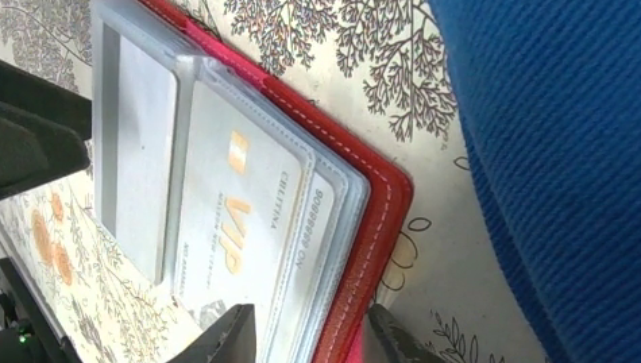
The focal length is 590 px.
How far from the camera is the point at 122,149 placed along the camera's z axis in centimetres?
21.8

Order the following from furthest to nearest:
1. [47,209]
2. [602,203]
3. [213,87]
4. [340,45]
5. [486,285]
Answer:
[47,209] → [213,87] → [340,45] → [486,285] → [602,203]

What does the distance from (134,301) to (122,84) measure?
12.1cm

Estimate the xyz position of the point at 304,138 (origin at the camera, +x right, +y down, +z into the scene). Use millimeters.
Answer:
(-4, -11, 149)

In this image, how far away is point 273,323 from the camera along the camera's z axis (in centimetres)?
17.1

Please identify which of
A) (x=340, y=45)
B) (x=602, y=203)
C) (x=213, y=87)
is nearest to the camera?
(x=602, y=203)

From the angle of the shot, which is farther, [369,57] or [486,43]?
[369,57]

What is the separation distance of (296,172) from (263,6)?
4.9 cm

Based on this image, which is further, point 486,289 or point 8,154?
point 8,154

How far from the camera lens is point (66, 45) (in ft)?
0.936

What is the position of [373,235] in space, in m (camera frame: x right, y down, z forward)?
(0.013, 0.013, 0.142)

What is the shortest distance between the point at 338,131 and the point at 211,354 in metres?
0.067

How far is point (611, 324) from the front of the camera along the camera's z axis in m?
0.076

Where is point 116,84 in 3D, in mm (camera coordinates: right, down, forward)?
(-72, -34, 209)

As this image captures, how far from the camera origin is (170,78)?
182 millimetres

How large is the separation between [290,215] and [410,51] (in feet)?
0.172

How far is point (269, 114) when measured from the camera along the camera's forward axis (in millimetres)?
157

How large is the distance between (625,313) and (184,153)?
0.475 ft

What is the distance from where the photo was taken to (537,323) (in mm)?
103

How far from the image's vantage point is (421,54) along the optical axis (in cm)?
12.8

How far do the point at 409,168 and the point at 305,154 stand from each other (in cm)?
2.7

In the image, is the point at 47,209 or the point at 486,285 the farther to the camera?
the point at 47,209

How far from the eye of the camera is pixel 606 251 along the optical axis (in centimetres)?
7.5
